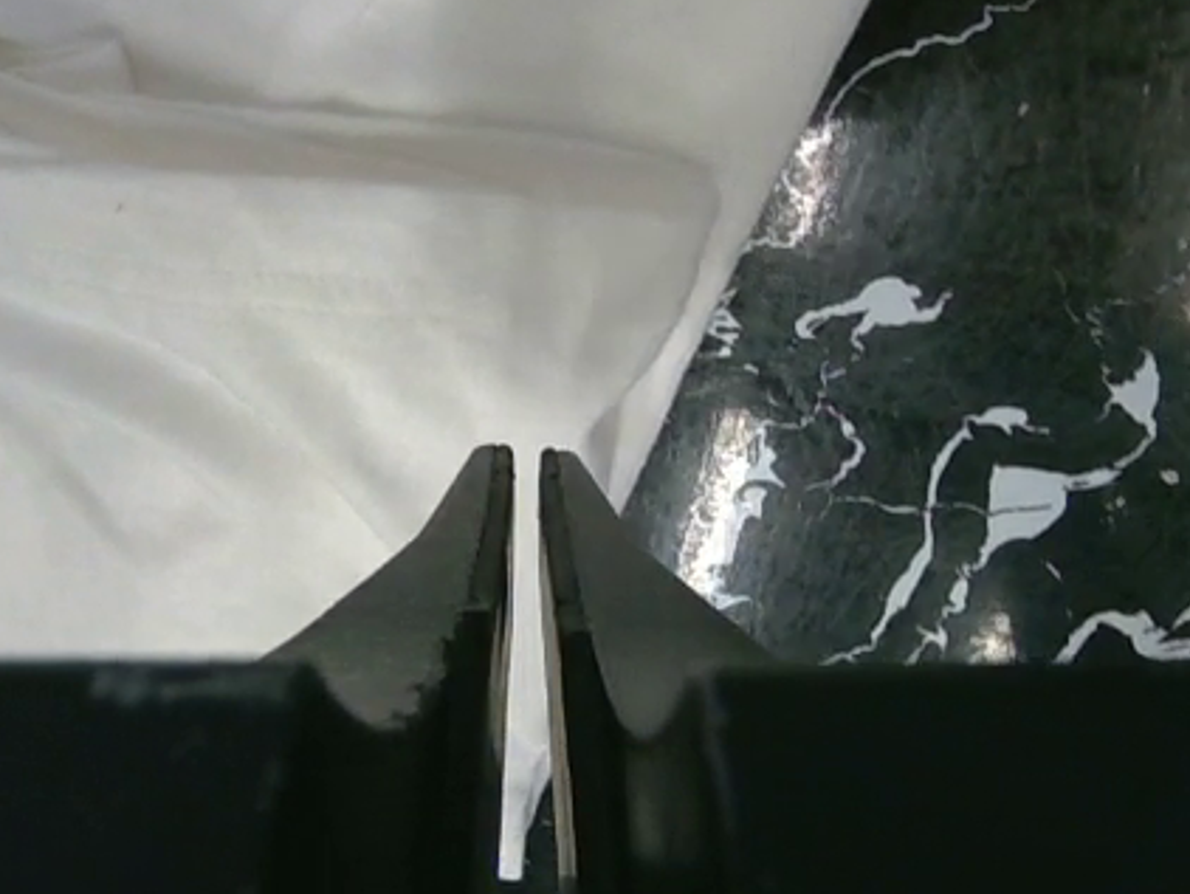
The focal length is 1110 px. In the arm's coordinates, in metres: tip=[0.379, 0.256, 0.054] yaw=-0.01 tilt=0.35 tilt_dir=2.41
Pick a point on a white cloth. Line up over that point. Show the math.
White cloth: pixel (252, 69)
Spot straight below the gripper: (565, 366)
Offset right in the image ~ -0.048 m
Offset up in the image ~ 0.041 m
Image right, in the arm's axes = (cos(yaw), sin(yaw)) = (cos(-0.01), sin(-0.01)) = (1.000, -0.010)
Image up, in the arm's axes = (-sin(yaw), cos(yaw)) = (0.010, 1.000)
Move = offset right * image right + offset up * image up = -0.048 * (1.000, -0.010) + 0.041 * (0.010, 1.000) = (-0.048, 0.041) m
Target = tip + move = (0.379, 0.256) + (-0.048, 0.041) = (0.331, 0.297) m
Distance to move = sqrt((-0.048)**2 + 0.041**2) = 0.063 m
Already lined up (within 0.02 m)? 0.063 >= 0.02, so no
